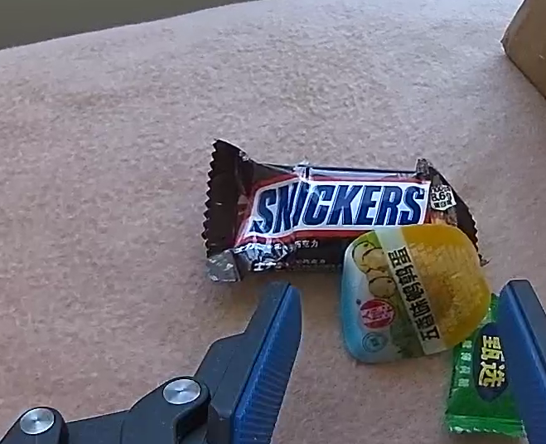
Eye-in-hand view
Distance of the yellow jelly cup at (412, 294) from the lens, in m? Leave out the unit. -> 0.129
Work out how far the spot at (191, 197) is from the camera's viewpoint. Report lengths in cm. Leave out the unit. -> 15.6
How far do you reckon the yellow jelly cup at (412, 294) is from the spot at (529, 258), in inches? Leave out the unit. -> 2.3
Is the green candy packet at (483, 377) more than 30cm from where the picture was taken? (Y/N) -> N
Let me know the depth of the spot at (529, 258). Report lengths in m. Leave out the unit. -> 0.156
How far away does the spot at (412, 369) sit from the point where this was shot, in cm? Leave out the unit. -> 13.6
